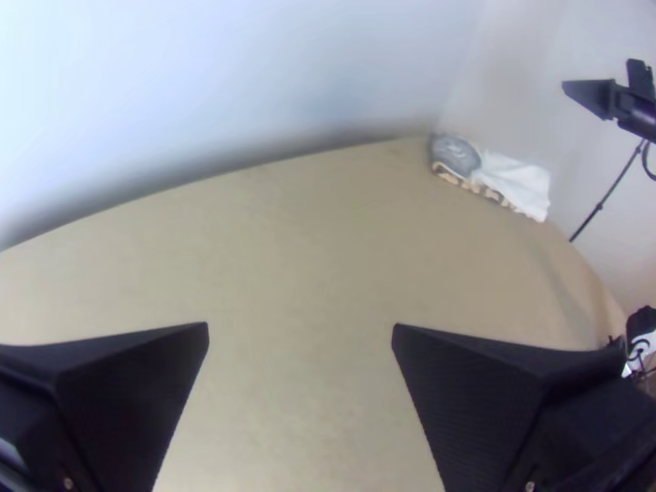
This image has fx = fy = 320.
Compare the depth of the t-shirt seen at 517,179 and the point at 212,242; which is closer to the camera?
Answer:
the point at 212,242
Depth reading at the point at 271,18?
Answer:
480mm
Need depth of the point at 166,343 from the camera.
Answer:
75mm
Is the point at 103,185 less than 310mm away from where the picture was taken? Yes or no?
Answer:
no
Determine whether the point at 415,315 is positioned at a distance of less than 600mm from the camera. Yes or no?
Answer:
yes
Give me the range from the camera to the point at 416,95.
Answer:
908mm
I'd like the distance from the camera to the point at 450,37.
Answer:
792mm
